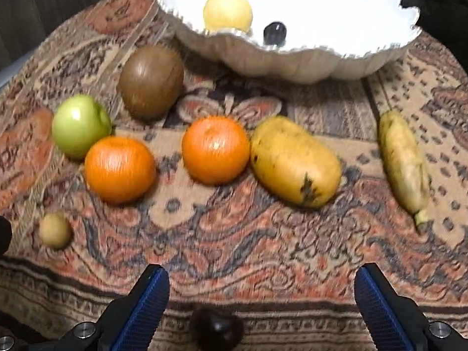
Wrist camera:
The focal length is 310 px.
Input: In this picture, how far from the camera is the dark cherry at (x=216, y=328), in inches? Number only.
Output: 5.3
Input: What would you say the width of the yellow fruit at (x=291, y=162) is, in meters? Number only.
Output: 0.044
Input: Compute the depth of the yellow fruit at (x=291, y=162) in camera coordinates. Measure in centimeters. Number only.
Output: 18.3
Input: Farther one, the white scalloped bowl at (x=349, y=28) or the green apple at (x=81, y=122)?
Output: white scalloped bowl
